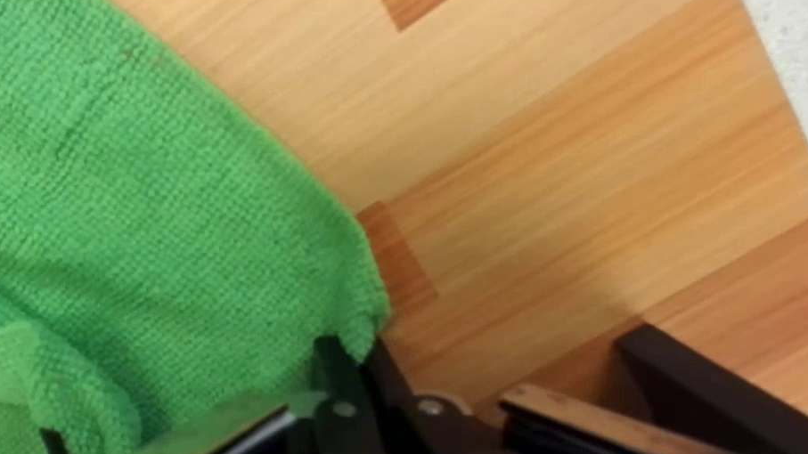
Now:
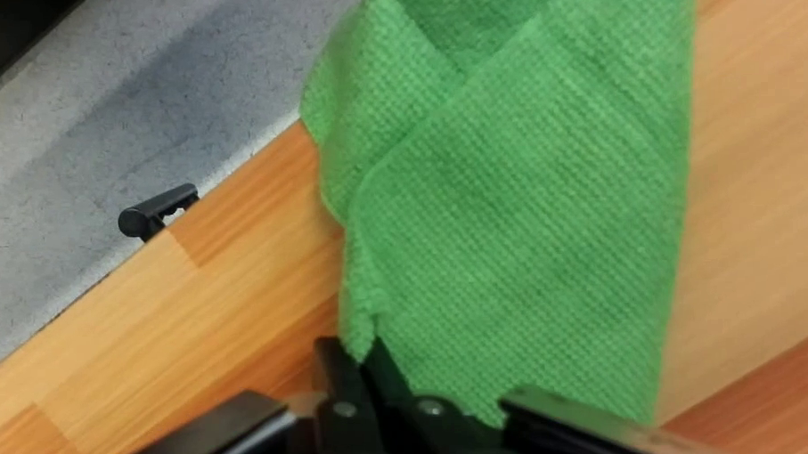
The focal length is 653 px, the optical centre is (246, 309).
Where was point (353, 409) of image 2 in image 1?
on the gripper
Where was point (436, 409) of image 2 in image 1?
on the gripper
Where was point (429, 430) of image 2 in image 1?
on the gripper
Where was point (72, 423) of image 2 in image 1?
out of view
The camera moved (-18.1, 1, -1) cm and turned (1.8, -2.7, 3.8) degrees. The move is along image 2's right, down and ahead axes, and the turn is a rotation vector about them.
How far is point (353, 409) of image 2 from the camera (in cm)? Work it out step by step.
In image 1: it moves with the camera, so can't triangulate
Estimated depth ≈ 12.5 cm
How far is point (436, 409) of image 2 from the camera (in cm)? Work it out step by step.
In image 1: it moves with the camera, so can't triangulate
Estimated depth ≈ 12.7 cm
